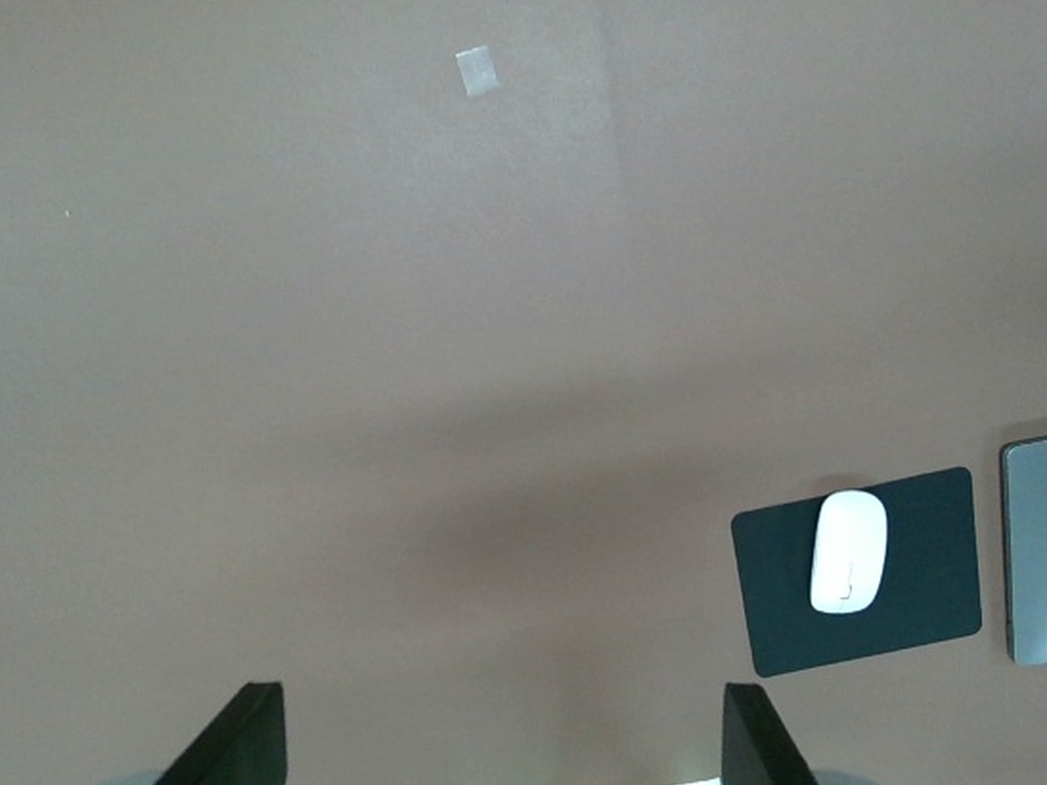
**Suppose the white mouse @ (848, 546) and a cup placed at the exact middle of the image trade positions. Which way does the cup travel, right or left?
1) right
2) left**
1

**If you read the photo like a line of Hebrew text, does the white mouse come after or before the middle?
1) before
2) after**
1

